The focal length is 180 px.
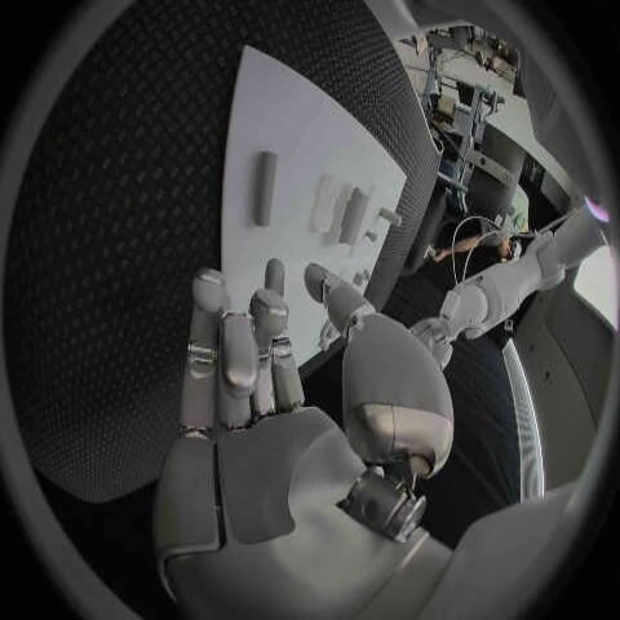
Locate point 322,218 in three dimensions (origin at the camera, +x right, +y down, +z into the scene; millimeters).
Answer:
(22, -92, 207)

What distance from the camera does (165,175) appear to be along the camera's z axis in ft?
0.27

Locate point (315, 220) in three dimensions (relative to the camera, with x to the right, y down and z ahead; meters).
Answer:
(0.013, -0.087, 0.201)

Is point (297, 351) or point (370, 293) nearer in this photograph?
point (297, 351)

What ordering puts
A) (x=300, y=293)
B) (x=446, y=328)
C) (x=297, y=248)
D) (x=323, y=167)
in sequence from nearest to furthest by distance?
(x=323, y=167) → (x=297, y=248) → (x=300, y=293) → (x=446, y=328)

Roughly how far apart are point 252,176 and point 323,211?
0.10 metres

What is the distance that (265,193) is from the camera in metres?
0.12

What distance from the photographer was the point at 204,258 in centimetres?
13.5

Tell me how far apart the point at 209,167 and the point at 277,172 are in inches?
2.32

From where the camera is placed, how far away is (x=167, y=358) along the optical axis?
147mm

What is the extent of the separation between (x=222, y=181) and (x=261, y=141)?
0.132 ft

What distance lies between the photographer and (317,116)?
0.417 ft

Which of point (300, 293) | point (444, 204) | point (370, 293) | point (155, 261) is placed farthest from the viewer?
point (444, 204)

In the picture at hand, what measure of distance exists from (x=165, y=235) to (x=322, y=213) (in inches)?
6.65

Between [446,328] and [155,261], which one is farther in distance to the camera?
[446,328]

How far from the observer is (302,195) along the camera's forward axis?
16.8 cm

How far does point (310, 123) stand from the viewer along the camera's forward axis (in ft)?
0.42

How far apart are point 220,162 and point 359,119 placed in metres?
0.17

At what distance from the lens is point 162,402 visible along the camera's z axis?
0.16 metres

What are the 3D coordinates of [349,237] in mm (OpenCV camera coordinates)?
(59, -77, 219)

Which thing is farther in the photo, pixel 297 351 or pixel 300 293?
pixel 297 351

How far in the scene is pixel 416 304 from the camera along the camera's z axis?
6.084 ft

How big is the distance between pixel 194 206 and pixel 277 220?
8.0 centimetres
